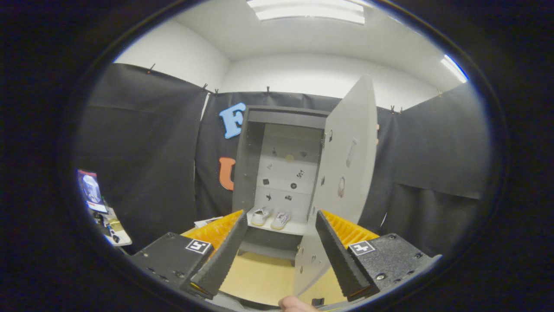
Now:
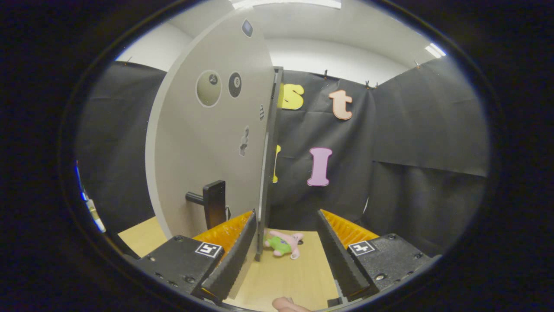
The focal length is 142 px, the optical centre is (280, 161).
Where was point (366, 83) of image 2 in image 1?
[391, 108]
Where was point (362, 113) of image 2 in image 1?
[388, 138]
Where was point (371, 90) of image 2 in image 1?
[395, 115]
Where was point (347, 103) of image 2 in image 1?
[377, 131]
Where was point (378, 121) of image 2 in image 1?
[400, 146]
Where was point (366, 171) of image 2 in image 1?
[387, 191]
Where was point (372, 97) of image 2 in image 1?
[396, 123]
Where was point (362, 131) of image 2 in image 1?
[386, 155]
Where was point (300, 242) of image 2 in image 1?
hidden
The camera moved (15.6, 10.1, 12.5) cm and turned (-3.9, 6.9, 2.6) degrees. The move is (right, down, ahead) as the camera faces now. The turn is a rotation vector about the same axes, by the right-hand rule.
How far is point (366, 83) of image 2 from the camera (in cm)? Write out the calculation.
In image 1: (391, 108)
Lens distortion: too large to triangulate
Depth ≈ 91.4 cm
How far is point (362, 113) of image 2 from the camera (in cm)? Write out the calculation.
In image 1: (388, 138)
Lens distortion: too large to triangulate
Depth ≈ 94.7 cm
